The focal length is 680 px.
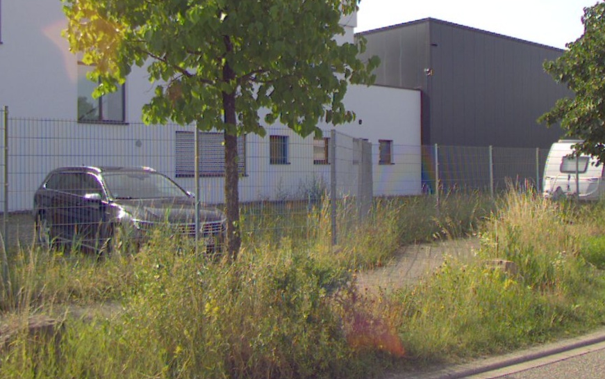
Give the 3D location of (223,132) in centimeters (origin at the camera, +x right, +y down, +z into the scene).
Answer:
(-65, -45, 553)

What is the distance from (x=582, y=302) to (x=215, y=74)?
16.6ft

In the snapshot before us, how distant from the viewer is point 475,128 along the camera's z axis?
3698 cm

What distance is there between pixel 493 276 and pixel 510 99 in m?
33.5

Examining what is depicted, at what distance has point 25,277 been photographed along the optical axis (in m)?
7.91

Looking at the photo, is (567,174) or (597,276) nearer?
(597,276)

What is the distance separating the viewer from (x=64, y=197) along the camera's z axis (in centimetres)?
805

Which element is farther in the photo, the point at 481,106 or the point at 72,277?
the point at 481,106

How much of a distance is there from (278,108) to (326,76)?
0.46m

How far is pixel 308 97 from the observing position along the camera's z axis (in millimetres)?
5216

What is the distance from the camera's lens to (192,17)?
14.8 ft

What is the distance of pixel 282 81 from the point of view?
5.71 m

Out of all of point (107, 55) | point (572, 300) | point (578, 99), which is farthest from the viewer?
point (578, 99)

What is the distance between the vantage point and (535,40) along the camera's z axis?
41536mm

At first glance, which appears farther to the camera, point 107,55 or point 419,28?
point 419,28

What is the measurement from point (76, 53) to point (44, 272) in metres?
4.30

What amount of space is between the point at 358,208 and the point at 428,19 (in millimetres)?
22454

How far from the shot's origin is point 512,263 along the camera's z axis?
7.51 metres

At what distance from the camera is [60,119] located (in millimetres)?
21050

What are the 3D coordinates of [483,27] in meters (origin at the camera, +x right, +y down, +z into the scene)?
(9.63, -8.38, 37.40)

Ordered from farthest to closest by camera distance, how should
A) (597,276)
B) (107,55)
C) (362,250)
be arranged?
(362,250), (597,276), (107,55)

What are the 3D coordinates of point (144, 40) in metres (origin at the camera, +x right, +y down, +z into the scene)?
(-1.08, -0.97, 4.57)

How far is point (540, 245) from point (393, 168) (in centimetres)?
2242
